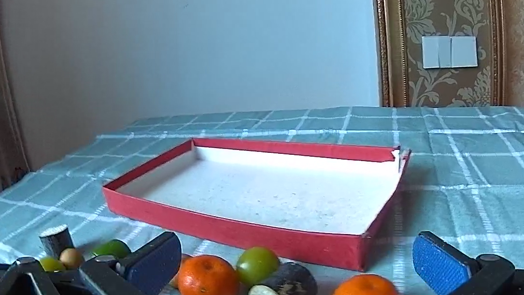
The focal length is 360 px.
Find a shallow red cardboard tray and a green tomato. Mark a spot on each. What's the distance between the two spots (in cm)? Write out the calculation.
Shallow red cardboard tray: at (313, 202), depth ≈ 39.4 cm
Green tomato: at (257, 264), depth ≈ 25.6 cm
Offset across the image ≈ 5.4 cm
Depth offset = 39.4 - 25.6 = 13.8 cm
Straight-line distance = √(offset across the image² + depth offset²) = √(5.4² + 13.8²) = 14.8 cm
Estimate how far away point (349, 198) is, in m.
0.394
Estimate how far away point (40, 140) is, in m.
1.046
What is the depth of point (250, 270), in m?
0.254
